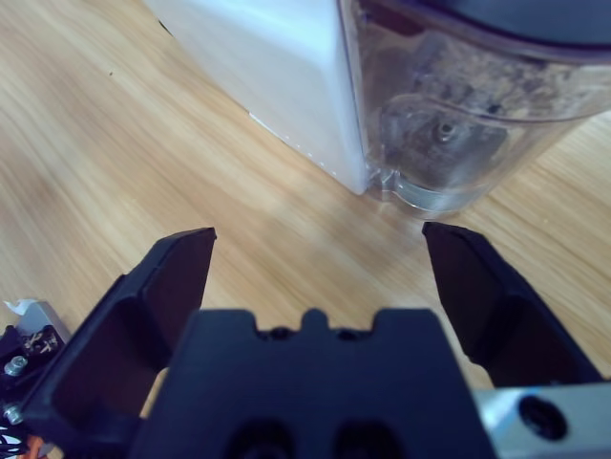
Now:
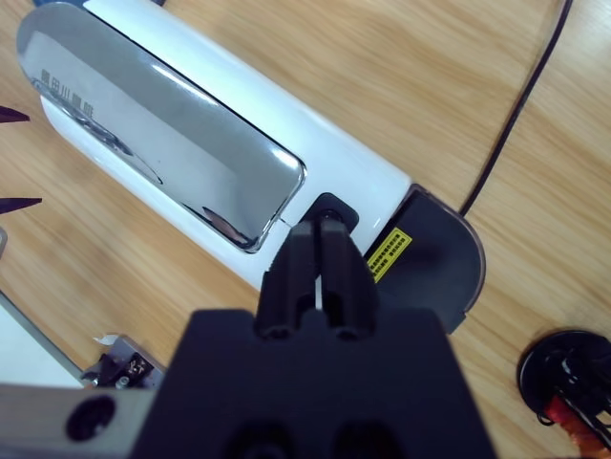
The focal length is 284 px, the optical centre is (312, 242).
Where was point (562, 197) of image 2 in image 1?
out of view
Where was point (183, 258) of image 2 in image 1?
[143, 189]
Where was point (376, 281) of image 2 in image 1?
out of view
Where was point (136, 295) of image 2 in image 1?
[72, 243]
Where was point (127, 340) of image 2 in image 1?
[45, 309]
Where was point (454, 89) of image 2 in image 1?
out of view
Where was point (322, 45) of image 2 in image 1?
out of view
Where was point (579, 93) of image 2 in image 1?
out of view
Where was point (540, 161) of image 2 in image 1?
out of view
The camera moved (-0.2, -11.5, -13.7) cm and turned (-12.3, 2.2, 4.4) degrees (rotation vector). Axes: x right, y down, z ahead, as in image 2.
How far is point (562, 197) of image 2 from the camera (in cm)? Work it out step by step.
In image 1: out of view, so can't triangulate
Estimated depth ≈ 29.1 cm
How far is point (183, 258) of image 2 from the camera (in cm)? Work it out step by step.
In image 1: (143, 189)
Lens distortion: small
Without the rotation = (143, 189) rotated by (12.3, -2.2, -4.4) degrees = (110, 135)
Disparity in y = 135 - 258 = -123 px
Pixels from centre = 135 - 242 = -107 px
Depth = (focal length · move down - pixels from centre · move ahead) / disparity = (284 · (-11.5) - (-107) · (-13.7)) / (-123) = (-3266 - 1465.9) / (-123) = -4731.9 / (-123) = 38.5 cm
